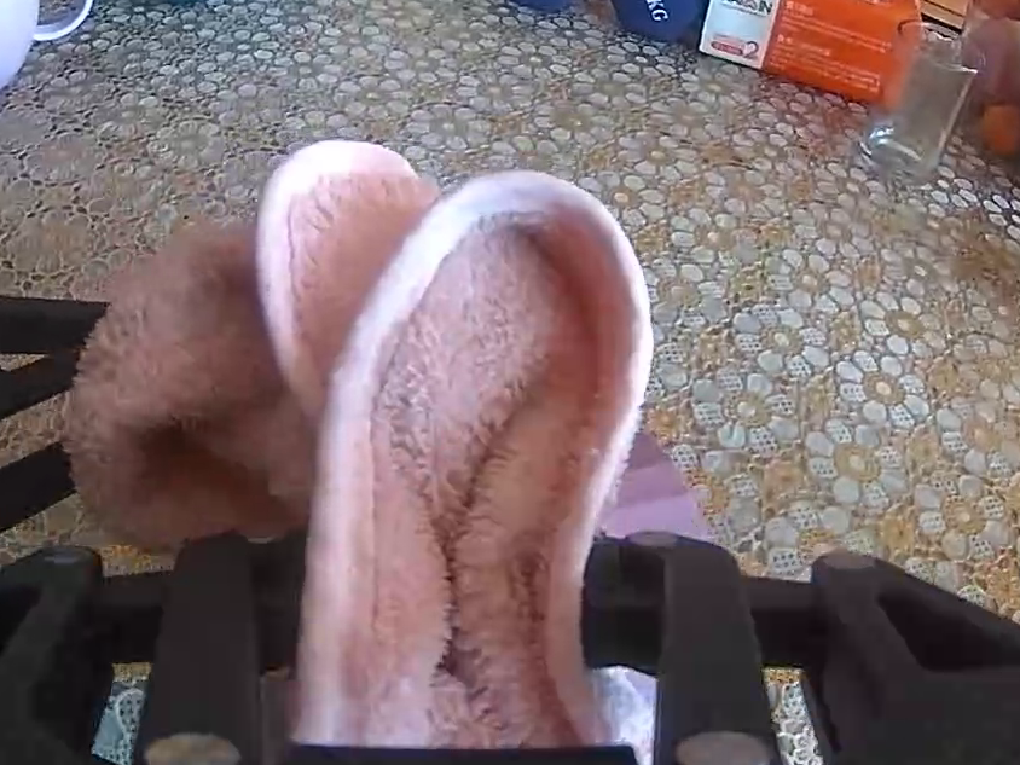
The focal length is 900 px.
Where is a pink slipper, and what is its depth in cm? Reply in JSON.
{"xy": [490, 377], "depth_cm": 10.9}
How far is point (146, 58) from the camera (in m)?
0.50
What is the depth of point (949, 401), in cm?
33.9
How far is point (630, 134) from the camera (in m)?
0.46
